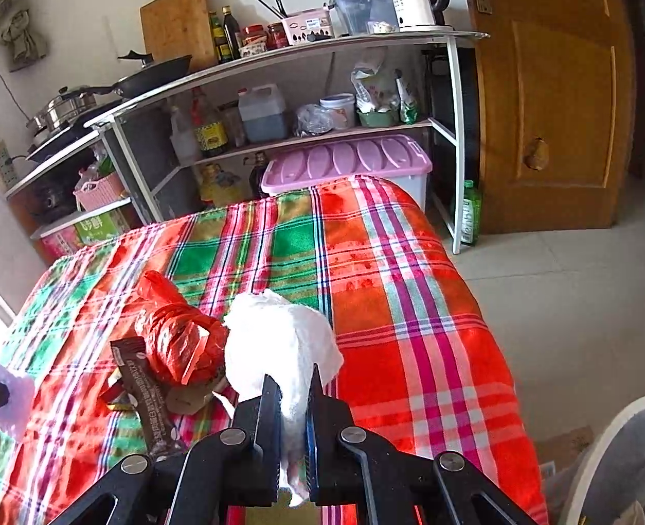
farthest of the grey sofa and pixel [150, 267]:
Not in the image
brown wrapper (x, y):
[146, 392]
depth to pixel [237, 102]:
1058 millimeters
